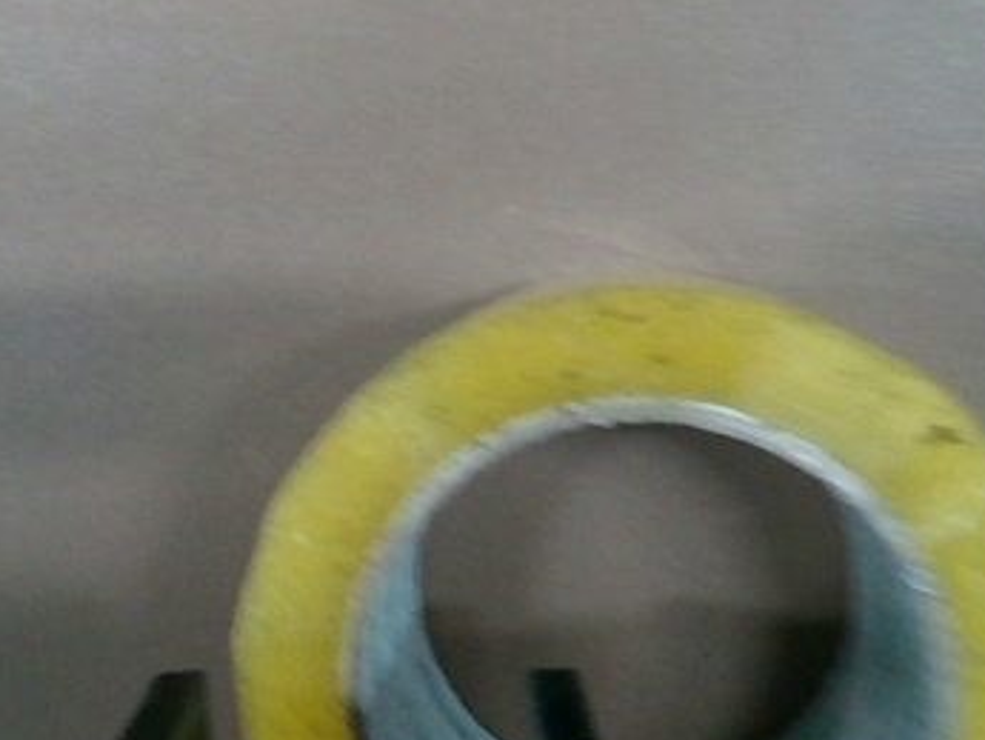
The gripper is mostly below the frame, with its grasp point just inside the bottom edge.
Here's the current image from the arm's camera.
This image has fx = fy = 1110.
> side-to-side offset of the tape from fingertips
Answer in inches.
2.9 right
